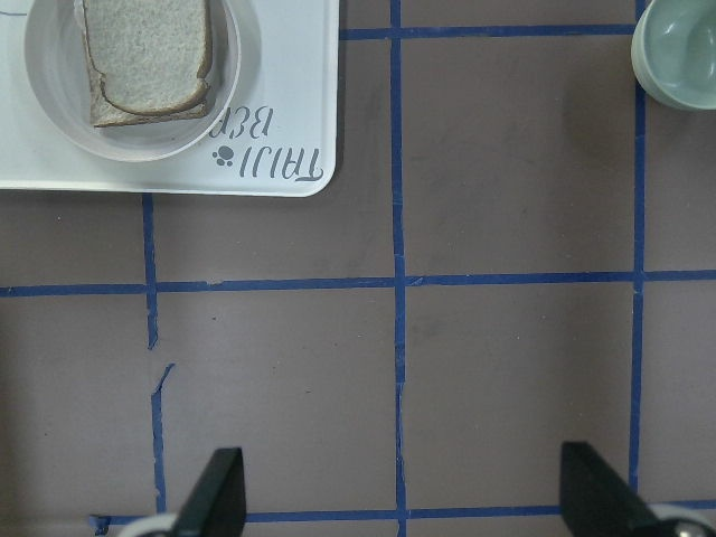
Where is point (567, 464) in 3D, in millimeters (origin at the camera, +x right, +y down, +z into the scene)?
(56, 53, 141)

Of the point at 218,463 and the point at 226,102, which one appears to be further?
the point at 226,102

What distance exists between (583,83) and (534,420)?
0.335 m

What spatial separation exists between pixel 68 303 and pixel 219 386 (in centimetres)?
16.8

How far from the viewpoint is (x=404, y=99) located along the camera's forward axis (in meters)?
0.501

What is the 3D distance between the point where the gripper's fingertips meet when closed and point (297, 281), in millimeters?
364

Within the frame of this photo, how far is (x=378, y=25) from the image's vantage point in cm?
49.6

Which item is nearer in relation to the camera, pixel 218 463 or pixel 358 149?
pixel 218 463

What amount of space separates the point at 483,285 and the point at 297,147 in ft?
0.747

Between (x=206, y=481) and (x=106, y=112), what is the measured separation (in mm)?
443

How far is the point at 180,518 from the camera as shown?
112mm

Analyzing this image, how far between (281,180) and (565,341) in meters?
0.323

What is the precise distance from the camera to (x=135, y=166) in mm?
504

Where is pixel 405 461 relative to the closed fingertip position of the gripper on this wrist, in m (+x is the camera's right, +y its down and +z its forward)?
(0.034, 0.138, 0.368)

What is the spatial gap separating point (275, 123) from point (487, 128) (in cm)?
20.4

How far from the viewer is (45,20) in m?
0.488

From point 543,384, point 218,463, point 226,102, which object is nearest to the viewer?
point 218,463

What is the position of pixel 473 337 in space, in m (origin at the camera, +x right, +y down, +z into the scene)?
(0.113, 0.069, 0.519)

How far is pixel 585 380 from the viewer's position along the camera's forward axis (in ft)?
1.717

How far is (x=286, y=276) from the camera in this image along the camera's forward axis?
0.513 metres

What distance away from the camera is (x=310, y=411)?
52.3 centimetres

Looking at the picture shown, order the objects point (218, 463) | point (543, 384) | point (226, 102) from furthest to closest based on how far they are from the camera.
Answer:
point (543, 384), point (226, 102), point (218, 463)

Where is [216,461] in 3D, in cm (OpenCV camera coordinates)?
(-3.7, 5.0, 13.4)

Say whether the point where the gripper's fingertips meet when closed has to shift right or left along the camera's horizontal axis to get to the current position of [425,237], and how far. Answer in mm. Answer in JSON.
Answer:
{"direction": "right", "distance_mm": 52}

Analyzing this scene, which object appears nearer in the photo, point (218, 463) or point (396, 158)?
point (218, 463)

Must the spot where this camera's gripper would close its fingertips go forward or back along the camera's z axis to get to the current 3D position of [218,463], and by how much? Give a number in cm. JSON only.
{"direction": "back", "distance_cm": 2.6}

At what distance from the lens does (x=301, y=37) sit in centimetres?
49.4
